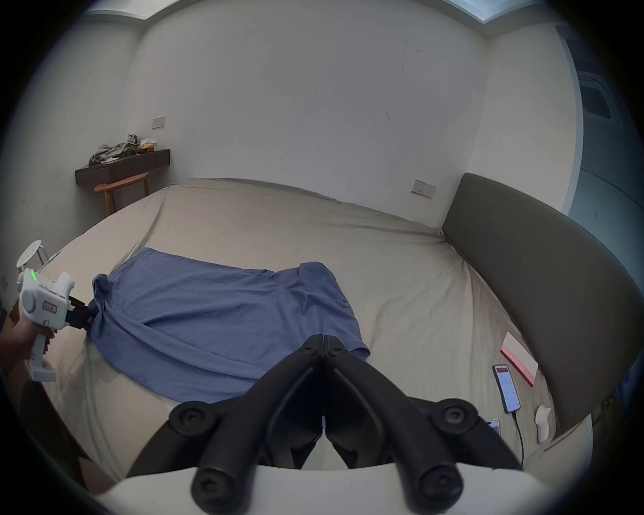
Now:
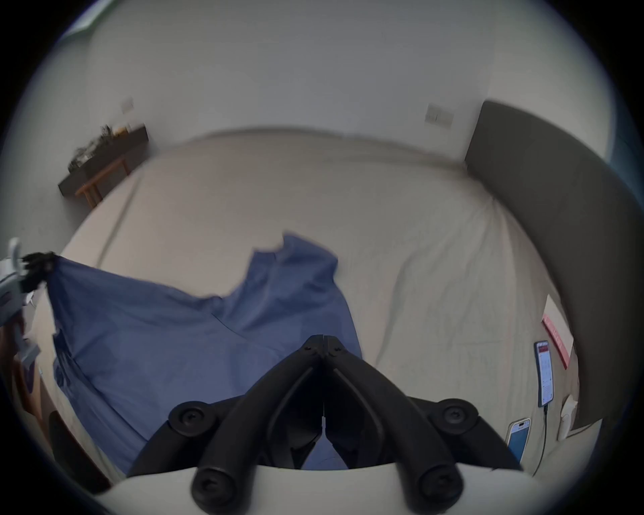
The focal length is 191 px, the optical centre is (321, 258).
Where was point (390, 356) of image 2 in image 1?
[372, 361]
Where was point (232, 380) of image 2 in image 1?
[262, 368]
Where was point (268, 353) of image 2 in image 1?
[290, 352]
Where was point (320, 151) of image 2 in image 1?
[323, 216]
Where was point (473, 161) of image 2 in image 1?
[448, 229]
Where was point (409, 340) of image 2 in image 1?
[385, 352]
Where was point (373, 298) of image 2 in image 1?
[361, 324]
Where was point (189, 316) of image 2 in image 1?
[226, 322]
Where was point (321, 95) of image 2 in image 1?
[329, 165]
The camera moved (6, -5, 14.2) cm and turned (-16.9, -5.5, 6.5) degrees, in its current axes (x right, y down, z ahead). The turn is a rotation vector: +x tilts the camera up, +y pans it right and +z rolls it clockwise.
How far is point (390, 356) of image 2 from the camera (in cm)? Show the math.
In image 1: (372, 361)
Lens distortion: too large to triangulate
Depth ≈ 23.4 cm
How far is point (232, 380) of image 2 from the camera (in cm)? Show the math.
In image 1: (262, 368)
Lens distortion: too large to triangulate
Depth ≈ 20.0 cm
